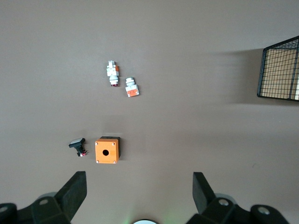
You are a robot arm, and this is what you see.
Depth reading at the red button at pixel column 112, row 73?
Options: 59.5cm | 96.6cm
59.5cm
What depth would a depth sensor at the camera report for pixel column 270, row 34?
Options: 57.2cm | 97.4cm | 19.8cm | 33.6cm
57.2cm
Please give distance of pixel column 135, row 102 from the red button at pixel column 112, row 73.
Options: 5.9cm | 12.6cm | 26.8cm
12.6cm
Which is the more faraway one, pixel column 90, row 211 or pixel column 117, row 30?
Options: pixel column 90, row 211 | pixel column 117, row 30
pixel column 90, row 211
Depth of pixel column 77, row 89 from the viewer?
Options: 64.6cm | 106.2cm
64.6cm
